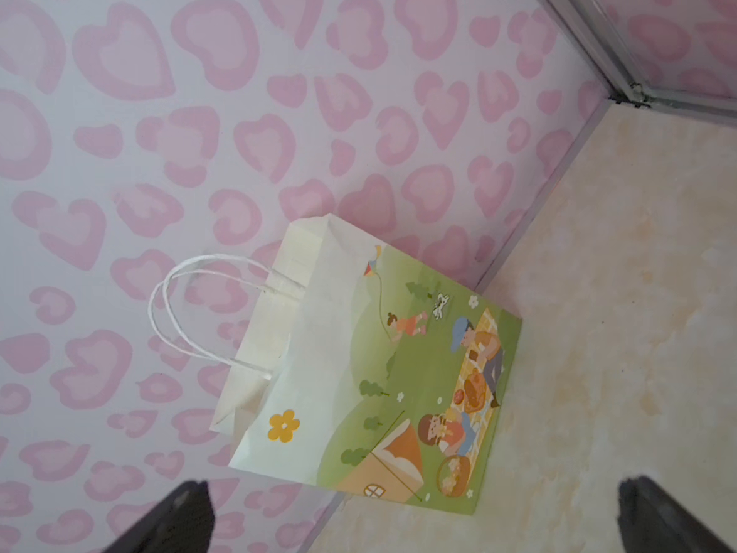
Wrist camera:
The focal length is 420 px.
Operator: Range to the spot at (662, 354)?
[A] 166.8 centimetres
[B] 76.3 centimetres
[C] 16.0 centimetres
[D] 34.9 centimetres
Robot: [D]
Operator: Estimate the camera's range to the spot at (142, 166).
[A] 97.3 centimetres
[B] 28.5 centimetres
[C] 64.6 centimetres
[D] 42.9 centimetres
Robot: [D]
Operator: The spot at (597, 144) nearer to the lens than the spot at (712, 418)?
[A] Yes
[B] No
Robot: [B]
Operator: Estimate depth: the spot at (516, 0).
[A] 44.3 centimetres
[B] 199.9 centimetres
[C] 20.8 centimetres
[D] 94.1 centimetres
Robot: [A]
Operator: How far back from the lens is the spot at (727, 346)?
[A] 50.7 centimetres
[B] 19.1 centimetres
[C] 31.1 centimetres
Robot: [C]
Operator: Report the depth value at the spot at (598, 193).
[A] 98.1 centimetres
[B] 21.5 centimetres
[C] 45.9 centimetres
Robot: [C]
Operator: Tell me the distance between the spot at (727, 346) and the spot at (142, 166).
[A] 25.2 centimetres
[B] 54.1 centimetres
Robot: [B]
